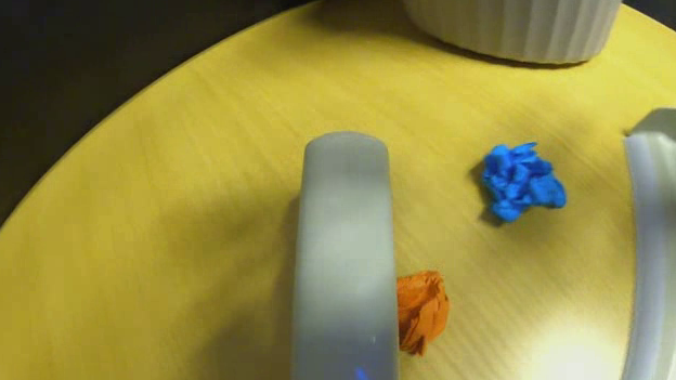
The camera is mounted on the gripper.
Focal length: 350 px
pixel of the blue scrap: (521,181)
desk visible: Y.
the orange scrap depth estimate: 0.134m.
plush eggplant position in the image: Not visible.
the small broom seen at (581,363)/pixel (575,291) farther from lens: Can't see any small broom.
